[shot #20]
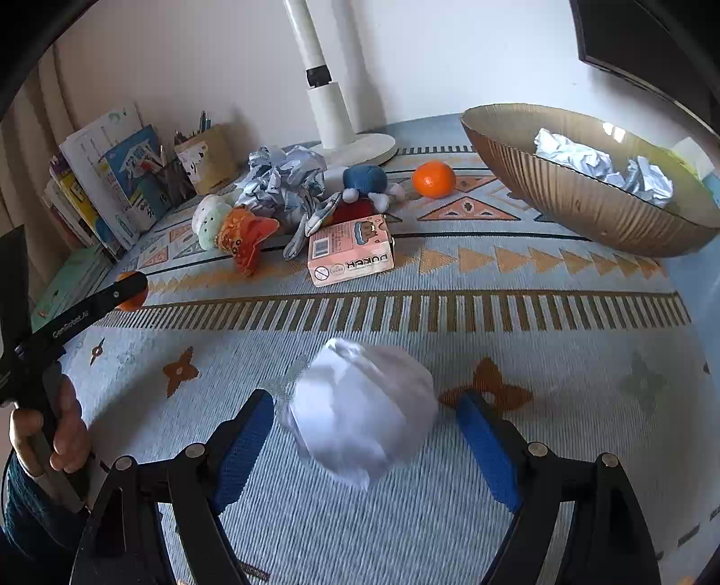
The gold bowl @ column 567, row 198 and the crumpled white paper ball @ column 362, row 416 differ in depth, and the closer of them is the crumpled white paper ball.
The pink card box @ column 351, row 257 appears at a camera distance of 17.4cm.
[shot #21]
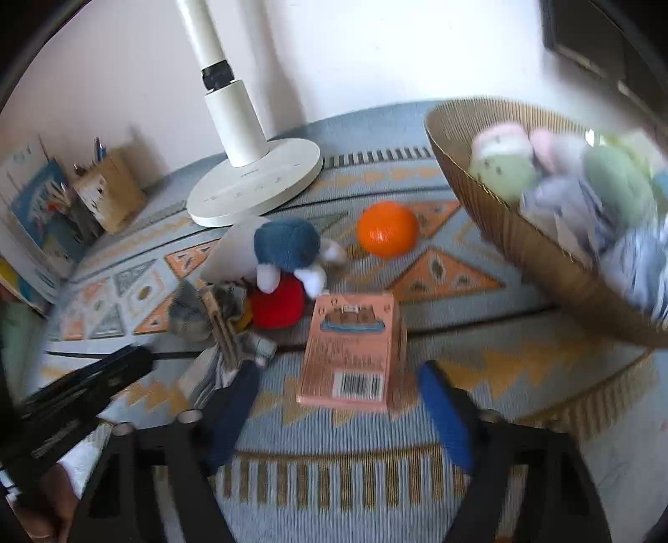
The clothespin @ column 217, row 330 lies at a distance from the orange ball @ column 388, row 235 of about 11.0cm.
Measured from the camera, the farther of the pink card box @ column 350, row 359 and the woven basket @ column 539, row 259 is the pink card box.
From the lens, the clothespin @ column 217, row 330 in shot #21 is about 13.1cm away.
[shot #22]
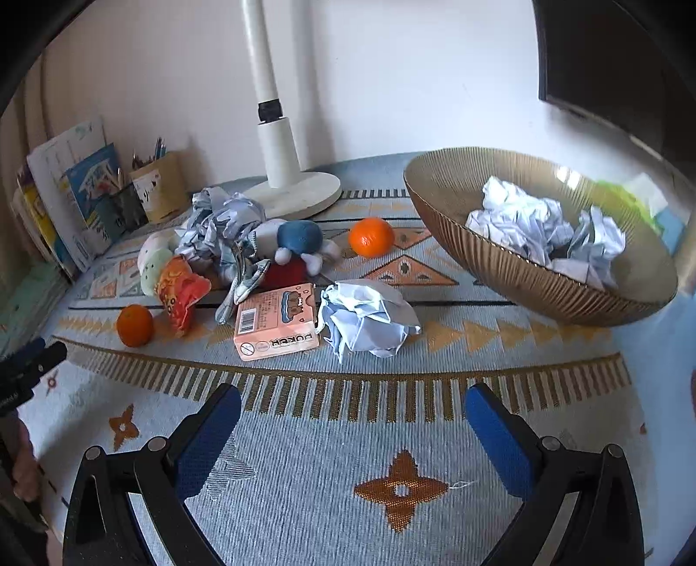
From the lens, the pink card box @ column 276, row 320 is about 16.6cm away.
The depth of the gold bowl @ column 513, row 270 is 11.9cm.
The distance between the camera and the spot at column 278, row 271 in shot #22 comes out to 20.7cm.
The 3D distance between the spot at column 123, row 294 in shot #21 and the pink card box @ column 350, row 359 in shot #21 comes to 25.1cm.
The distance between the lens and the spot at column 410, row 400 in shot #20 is 9.7cm.
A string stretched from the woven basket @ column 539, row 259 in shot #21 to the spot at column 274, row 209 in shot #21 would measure 20.3cm.
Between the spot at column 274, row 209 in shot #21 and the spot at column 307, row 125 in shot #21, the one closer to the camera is the spot at column 274, row 209 in shot #21.
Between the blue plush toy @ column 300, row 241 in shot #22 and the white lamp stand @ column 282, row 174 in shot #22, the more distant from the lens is the white lamp stand.
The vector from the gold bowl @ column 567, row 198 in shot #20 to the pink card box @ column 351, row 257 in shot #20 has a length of 14.2cm.
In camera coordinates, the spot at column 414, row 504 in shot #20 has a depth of 9.5cm.
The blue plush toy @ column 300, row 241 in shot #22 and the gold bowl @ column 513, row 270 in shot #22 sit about 15.8cm from each other.
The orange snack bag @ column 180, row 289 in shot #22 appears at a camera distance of 18.5cm.
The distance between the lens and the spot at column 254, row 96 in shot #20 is 34.4cm.
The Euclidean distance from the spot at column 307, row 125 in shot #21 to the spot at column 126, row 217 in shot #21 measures 30.9cm.
